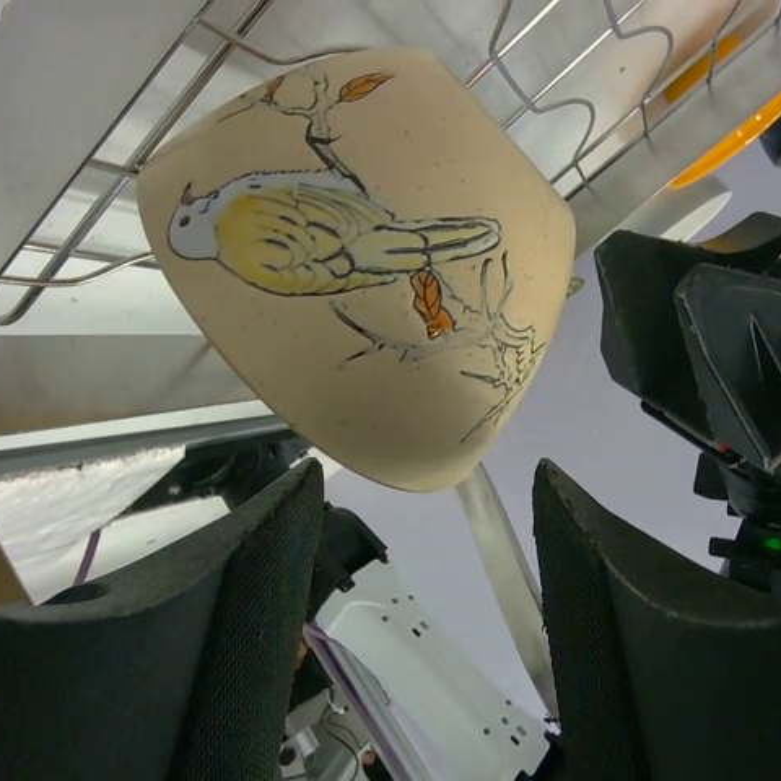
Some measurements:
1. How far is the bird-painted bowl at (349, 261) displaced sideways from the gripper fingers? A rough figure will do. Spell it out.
One centimetre to the left.
